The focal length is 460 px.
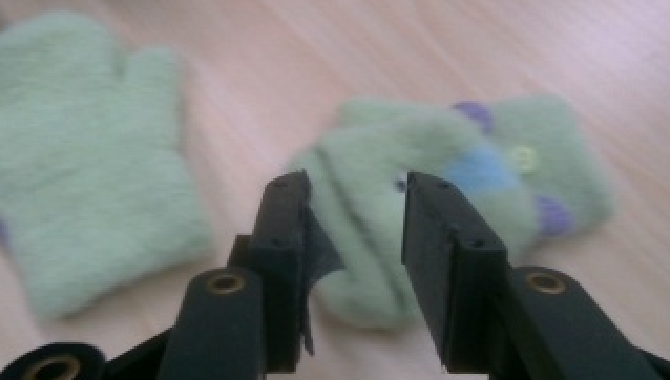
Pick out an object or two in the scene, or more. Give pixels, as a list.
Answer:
- folded mitten (498,217)

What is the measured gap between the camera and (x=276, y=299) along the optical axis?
0.073 meters

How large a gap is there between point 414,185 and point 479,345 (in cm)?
3.3

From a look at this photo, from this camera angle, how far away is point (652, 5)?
23.5 centimetres

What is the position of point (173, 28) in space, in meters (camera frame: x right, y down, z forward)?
(-0.073, -0.072, 0.199)

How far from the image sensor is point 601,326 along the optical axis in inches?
2.42

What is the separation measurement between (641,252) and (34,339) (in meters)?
0.211

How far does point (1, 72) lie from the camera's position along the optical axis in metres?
0.160

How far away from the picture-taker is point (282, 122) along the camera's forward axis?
7.19 inches

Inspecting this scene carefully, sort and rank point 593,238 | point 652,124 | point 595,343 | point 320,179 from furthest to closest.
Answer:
point 652,124 → point 593,238 → point 320,179 → point 595,343

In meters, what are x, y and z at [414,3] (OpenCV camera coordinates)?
(0.038, -0.090, 0.219)

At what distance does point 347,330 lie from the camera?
0.150m

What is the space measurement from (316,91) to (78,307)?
4.68 inches

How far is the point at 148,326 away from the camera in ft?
0.473

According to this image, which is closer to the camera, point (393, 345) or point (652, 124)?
point (393, 345)

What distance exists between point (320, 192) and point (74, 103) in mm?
103

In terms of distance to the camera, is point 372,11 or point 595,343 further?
point 372,11

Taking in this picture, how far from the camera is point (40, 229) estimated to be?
0.154 meters
